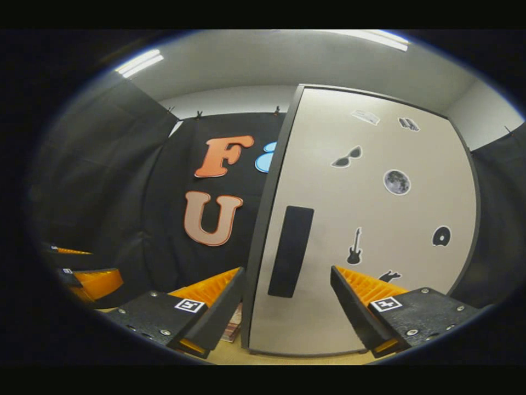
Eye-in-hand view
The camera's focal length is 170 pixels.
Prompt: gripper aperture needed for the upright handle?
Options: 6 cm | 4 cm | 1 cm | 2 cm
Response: 4 cm

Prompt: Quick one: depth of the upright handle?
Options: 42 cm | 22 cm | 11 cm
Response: 22 cm

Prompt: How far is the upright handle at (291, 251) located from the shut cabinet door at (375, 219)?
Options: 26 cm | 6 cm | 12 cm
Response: 12 cm

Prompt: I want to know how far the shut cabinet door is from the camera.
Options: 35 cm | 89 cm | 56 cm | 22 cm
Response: 22 cm

